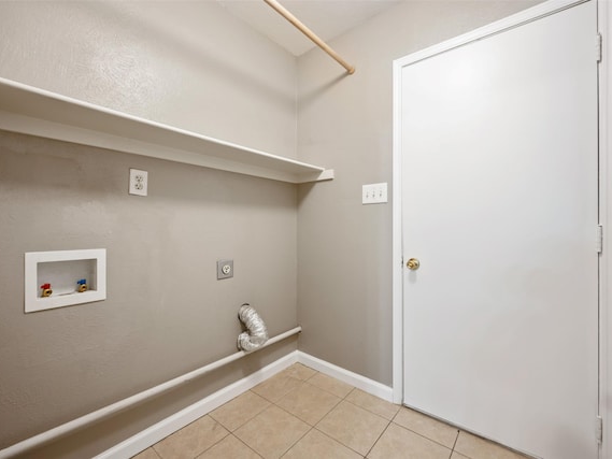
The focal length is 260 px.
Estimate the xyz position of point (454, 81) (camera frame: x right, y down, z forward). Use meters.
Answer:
(0.79, -0.79, 1.42)

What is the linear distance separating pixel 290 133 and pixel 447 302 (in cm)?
161

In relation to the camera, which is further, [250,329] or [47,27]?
[250,329]

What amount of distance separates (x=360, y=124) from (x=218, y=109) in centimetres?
93

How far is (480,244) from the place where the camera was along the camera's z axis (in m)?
1.36

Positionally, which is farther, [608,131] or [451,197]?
[451,197]

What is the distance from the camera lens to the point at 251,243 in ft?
5.97

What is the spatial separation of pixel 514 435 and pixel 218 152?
2079mm

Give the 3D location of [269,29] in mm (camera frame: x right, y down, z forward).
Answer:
(-260, -1409, 1852)

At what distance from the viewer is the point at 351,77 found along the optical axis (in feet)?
6.02

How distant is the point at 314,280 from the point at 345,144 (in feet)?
3.37

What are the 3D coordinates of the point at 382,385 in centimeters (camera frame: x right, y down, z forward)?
(49, 100, 170)

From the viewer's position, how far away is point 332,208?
6.34ft

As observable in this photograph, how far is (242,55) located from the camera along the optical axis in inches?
69.6

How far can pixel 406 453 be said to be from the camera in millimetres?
1281

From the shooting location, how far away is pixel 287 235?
208 cm

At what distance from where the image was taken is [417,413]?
1546mm

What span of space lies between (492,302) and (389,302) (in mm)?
535

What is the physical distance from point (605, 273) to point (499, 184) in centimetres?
53

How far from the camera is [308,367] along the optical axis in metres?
2.05

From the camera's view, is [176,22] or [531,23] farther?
[176,22]
